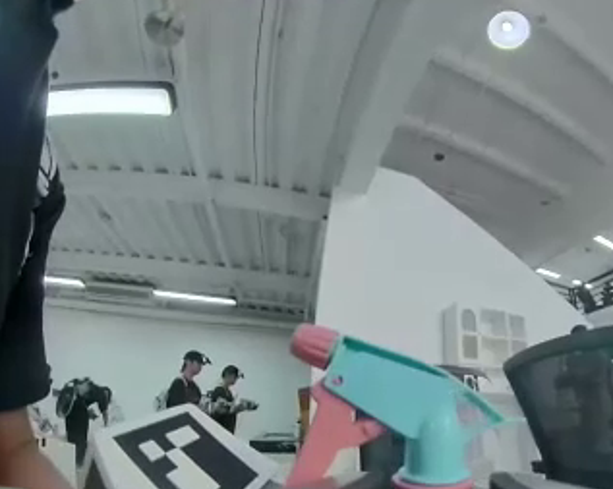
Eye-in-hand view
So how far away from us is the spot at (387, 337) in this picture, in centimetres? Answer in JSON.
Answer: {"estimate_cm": 246}
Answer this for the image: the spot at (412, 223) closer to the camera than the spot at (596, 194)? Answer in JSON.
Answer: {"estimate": true}
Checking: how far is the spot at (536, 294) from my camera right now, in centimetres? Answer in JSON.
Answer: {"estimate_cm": 287}
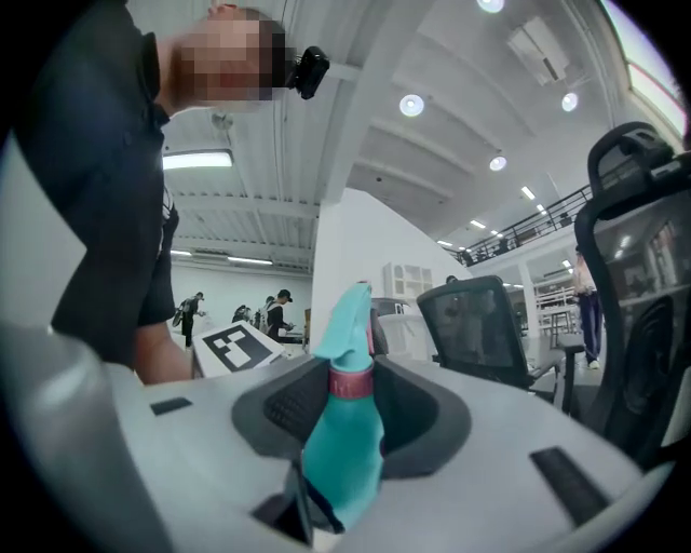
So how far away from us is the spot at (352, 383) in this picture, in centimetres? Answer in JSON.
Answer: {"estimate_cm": 10}
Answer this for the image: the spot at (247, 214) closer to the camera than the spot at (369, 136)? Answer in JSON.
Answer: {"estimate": true}
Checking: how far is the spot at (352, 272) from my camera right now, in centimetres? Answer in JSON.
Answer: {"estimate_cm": 272}
